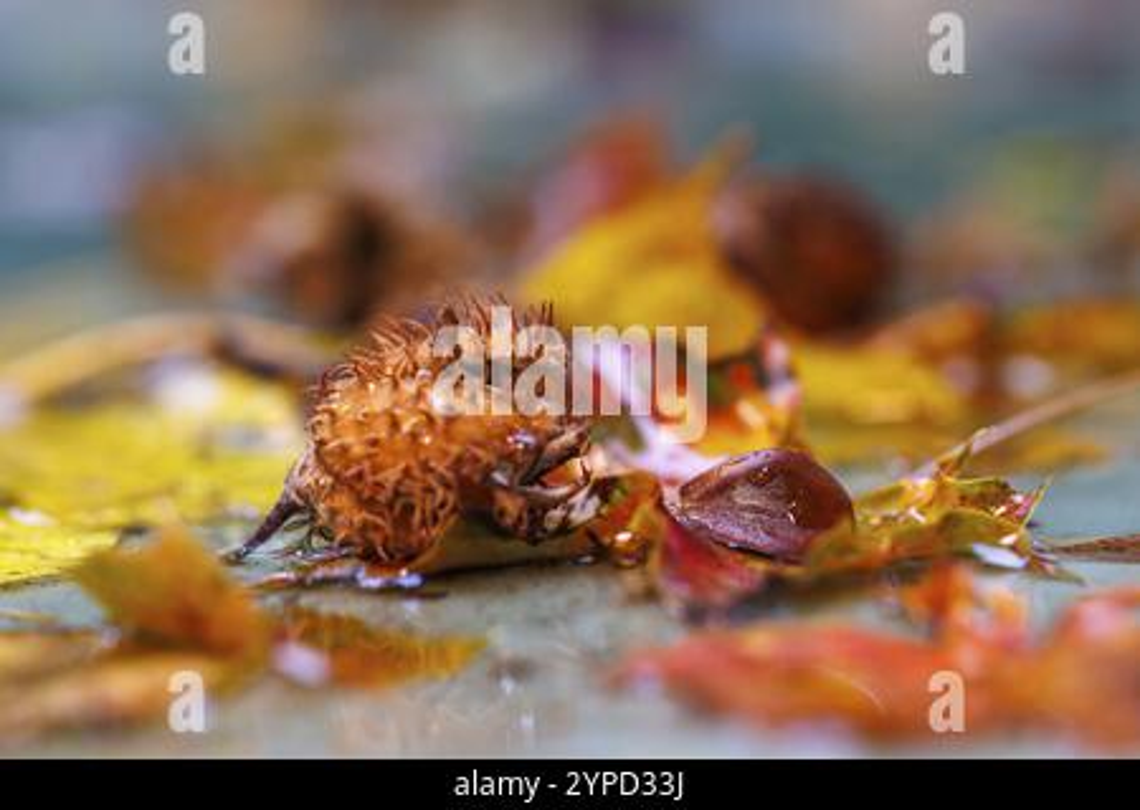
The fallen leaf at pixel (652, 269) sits 267 mm from the camera.
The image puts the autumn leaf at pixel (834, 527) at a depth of 192 mm.
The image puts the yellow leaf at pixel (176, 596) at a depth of 177 mm.
